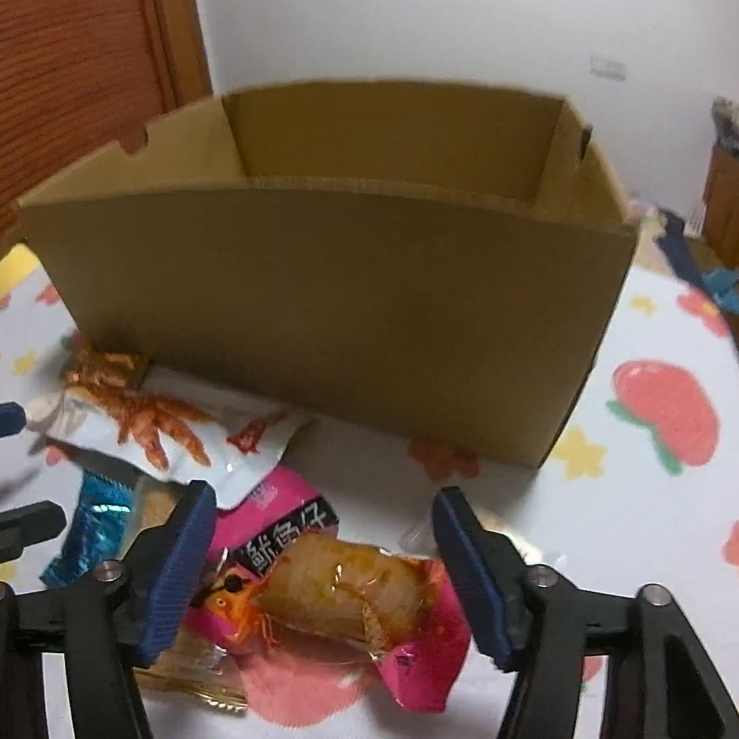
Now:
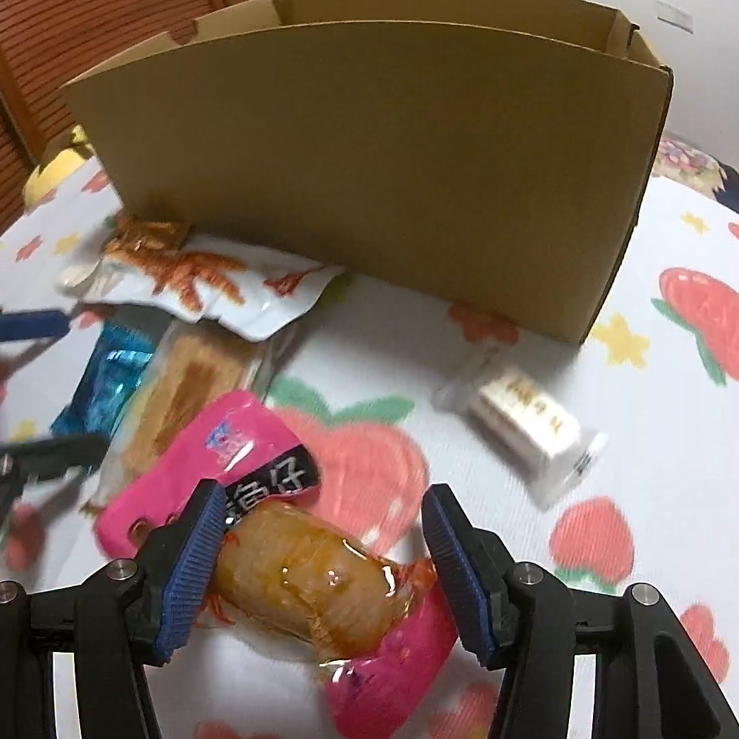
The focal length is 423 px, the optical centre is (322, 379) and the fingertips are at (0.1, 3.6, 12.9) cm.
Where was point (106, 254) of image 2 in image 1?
[67, 388]
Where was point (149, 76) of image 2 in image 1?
[105, 211]
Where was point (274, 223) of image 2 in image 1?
[234, 357]
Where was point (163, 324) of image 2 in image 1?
[132, 477]
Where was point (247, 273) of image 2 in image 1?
[209, 425]
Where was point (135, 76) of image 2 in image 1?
[90, 210]
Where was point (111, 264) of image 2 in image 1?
[73, 400]
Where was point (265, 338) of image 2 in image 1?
[233, 507]
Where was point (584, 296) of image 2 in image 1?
[545, 422]
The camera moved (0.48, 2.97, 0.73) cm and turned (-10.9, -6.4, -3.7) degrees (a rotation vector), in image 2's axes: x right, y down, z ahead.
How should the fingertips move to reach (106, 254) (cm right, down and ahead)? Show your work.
In image 1: (67, 388)
Lens distortion: too large to triangulate
Depth by eye ≈ 22.5 cm
Right of the camera ≈ -13.1 cm
Down from the camera ≈ -7.6 cm
Offset = (right, down, depth) - fingertips = (-13.1, -7.6, 22.5) - (0.1, 3.6, 12.9) = (-13.2, -11.2, 9.6) cm
Between the fingers? no
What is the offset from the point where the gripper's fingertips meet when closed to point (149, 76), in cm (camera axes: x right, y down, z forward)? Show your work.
In image 1: (105, 211)
Lens distortion: too large to triangulate
Depth by eye ≈ 14.3 cm
Right of the camera ≈ -7.8 cm
Down from the camera ≈ -13.7 cm
Offset = (right, down, depth) - fingertips = (-7.8, -13.7, 14.3) - (0.1, 3.6, 12.9) = (-7.9, -17.3, 1.4) cm
Between the fingers? no
